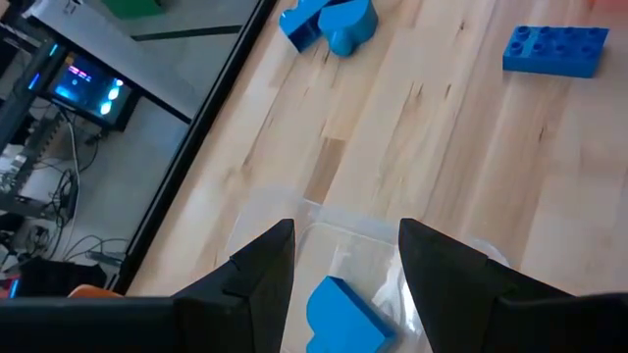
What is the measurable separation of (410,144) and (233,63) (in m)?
0.301

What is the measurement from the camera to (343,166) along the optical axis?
328 mm

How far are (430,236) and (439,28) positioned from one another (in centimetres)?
31.9

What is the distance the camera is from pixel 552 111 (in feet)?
0.832

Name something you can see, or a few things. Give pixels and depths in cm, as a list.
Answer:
- flat studded blue brick (555, 49): 25.0 cm

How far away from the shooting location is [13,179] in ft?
8.220

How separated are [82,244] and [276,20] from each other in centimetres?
229.4

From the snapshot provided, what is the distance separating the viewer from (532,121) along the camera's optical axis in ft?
0.847

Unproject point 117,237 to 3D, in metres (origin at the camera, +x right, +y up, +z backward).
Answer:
(-1.225, -0.360, -1.933)

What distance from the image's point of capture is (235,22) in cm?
217.3

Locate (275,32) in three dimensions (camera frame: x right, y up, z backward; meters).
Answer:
(-0.062, 0.218, -0.471)

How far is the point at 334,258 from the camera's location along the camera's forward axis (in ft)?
0.969

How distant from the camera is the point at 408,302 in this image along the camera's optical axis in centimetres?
25.1

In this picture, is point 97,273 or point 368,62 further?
point 97,273

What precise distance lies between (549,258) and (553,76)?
0.152 metres

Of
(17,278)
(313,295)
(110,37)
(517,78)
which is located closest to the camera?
(313,295)

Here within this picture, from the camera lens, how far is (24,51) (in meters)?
2.406

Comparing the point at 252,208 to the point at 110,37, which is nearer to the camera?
the point at 252,208
